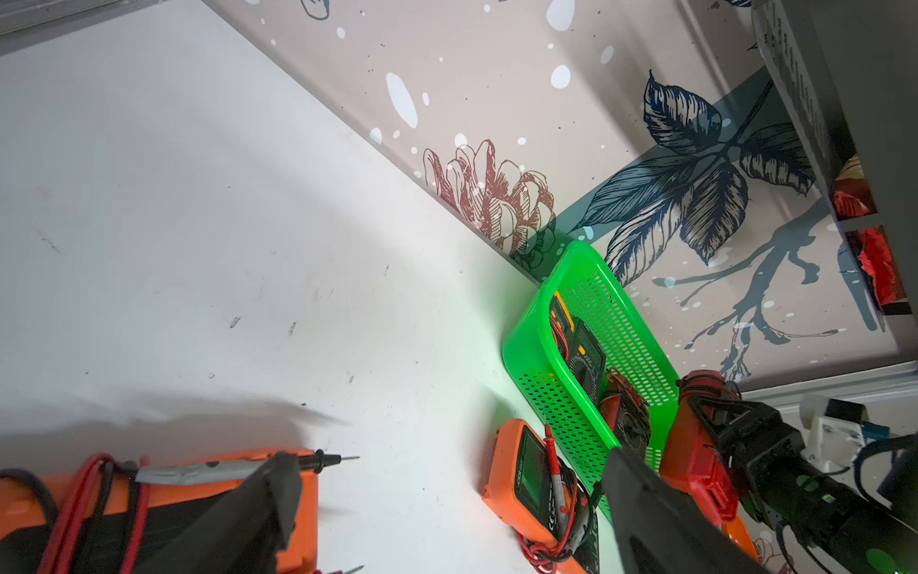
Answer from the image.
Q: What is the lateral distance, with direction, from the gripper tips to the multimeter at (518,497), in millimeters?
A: right: 57 millimeters
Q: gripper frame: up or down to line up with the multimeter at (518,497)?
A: down
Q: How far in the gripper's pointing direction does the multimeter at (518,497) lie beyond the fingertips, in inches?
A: 4.3 inches
